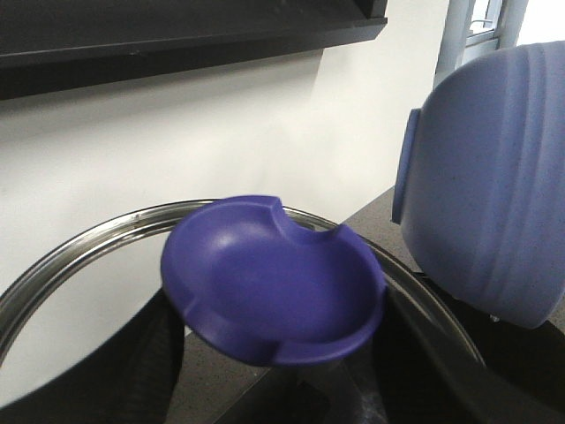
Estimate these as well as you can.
**Question:** Say which is nearer to the lens: the spot at pixel 478,269 or the spot at pixel 315,121. Format: JSON
**Answer:** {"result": "spot at pixel 478,269"}

**Question:** Which object lies further away from the lens, the spot at pixel 489,149 or the spot at pixel 94,229? Format: JSON
**Answer:** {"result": "spot at pixel 489,149"}

**Question:** Find out if the spot at pixel 392,280 is farther than 8 cm from the camera
Format: JSON
**Answer:** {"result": true}

